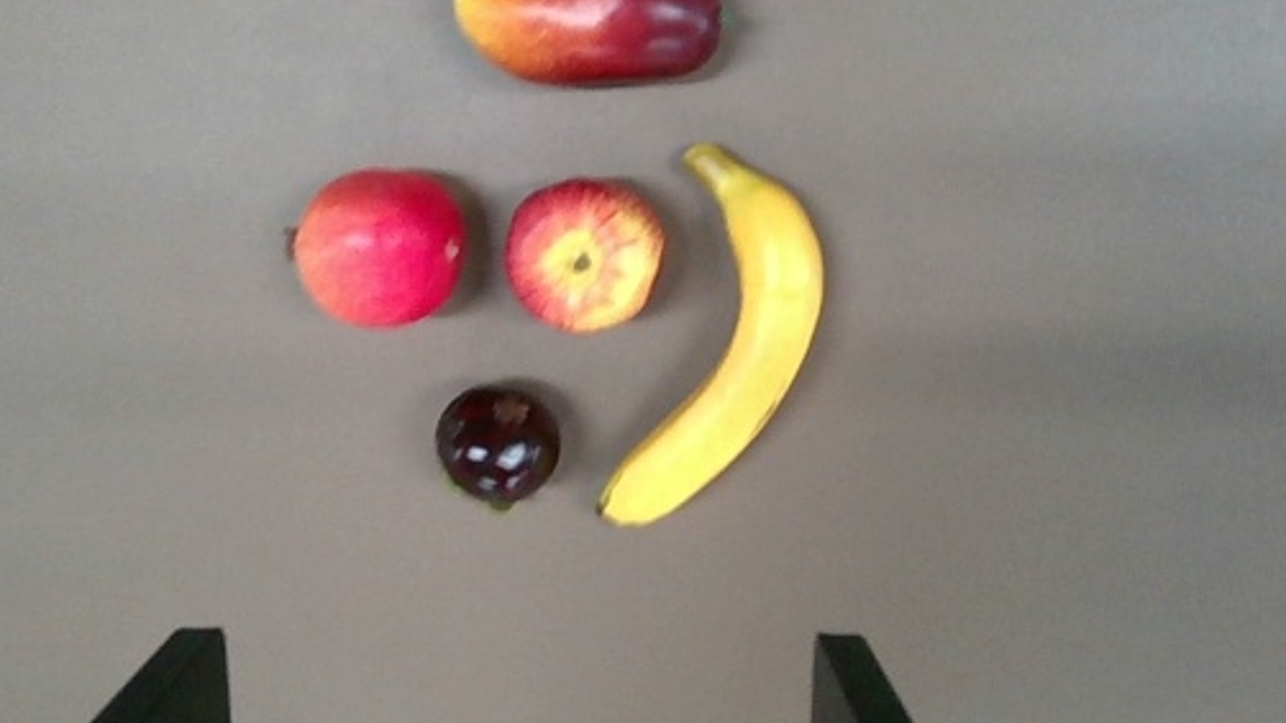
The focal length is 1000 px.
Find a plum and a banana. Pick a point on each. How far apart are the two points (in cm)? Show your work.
Plum: pixel (500, 444), depth ~ 47.2 cm
Banana: pixel (741, 349), depth ~ 46.2 cm
Gap in the image plane ~ 12.1 cm
Depth gap = 47.2 - 46.2 = 1.0 cm
Straight-line distance = sqrt(gap in the image plane**2 + depth gap**2) = sqrt(12.1**2 + 1.0**2) = 12.1 cm
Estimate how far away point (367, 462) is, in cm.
54.1
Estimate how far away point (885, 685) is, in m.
0.132
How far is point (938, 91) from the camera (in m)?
0.459
